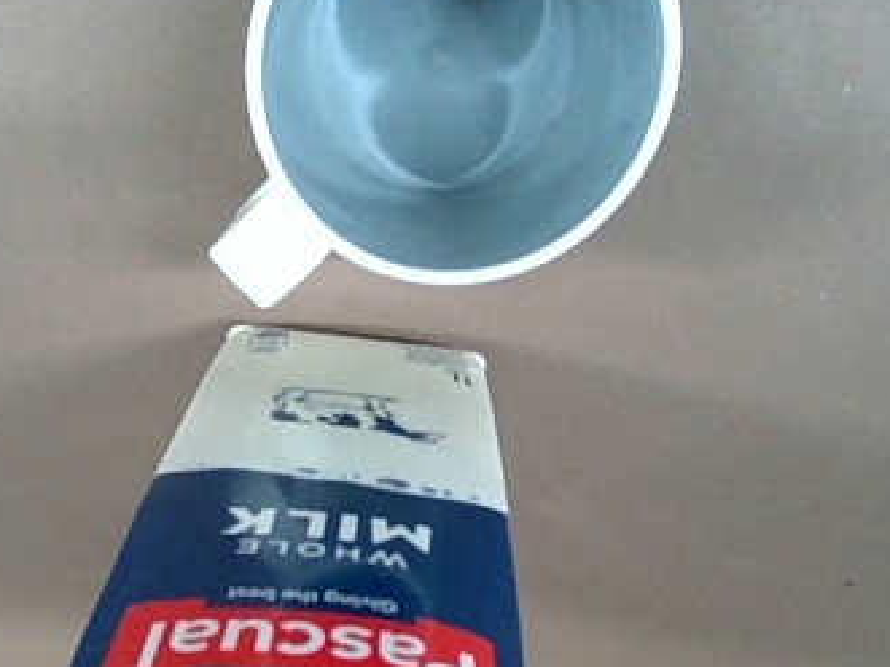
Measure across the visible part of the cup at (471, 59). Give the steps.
True size ≈ 8.0 cm
Edge pixels: (246, 59), (678, 59)
Size in the image = 678 - 246 = 432 px
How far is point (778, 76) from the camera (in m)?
0.281
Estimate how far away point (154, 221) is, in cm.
30.4
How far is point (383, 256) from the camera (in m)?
0.211
